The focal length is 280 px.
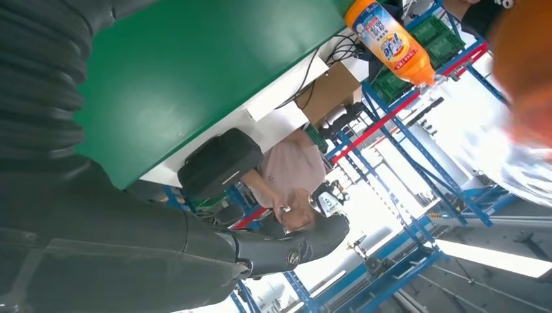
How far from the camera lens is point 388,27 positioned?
65.5cm

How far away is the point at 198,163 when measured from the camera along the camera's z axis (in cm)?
88.1

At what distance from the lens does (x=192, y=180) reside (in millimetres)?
888

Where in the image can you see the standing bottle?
(390, 43)

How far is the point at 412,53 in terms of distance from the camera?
0.639 metres

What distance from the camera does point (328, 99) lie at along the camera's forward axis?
95.4 centimetres
